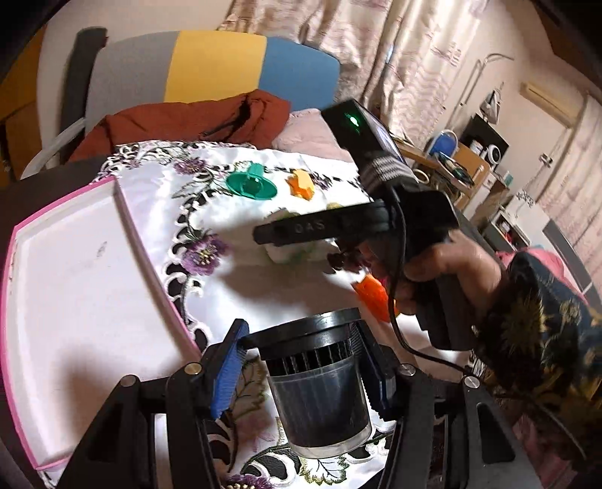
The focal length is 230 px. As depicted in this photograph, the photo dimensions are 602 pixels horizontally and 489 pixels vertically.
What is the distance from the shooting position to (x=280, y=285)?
0.230m

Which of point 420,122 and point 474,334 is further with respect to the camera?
point 420,122

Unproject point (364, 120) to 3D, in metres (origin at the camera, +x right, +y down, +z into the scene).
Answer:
(0.042, -0.092, 0.125)

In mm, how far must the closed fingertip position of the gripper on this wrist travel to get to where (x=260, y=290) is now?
95

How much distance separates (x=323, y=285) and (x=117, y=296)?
21.0 centimetres

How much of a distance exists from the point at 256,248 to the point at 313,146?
501 mm

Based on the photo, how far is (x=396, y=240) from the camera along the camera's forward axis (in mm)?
138

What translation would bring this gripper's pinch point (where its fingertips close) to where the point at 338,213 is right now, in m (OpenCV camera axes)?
(0.024, -0.064, 0.005)

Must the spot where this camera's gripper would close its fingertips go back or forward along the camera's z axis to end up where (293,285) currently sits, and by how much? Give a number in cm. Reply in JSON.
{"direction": "forward", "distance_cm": 10.4}

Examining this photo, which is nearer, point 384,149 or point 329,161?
point 384,149

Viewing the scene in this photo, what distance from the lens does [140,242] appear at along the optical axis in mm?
176

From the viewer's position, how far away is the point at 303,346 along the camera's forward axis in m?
0.085

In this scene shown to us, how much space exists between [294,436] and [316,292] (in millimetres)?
165

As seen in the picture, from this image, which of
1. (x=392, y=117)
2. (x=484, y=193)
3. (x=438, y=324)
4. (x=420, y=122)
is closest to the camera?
(x=438, y=324)

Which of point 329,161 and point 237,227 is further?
point 329,161

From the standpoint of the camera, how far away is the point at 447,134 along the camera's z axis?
58.57 inches

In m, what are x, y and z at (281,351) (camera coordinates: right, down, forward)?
(-0.007, 0.035, 0.087)

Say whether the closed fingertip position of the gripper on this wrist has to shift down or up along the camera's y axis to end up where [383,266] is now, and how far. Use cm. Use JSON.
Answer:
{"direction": "up", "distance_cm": 3.2}

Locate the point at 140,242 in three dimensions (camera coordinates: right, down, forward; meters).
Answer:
(-0.146, -0.019, 0.176)

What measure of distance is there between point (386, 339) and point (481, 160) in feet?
7.425

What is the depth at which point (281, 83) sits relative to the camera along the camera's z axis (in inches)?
29.67

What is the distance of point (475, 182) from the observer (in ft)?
5.194

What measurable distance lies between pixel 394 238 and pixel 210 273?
0.166 meters

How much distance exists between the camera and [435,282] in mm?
149

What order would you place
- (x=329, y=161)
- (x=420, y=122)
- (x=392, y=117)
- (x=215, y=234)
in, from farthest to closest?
(x=420, y=122)
(x=392, y=117)
(x=329, y=161)
(x=215, y=234)

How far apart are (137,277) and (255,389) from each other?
0.148 m

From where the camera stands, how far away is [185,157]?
1.183ft
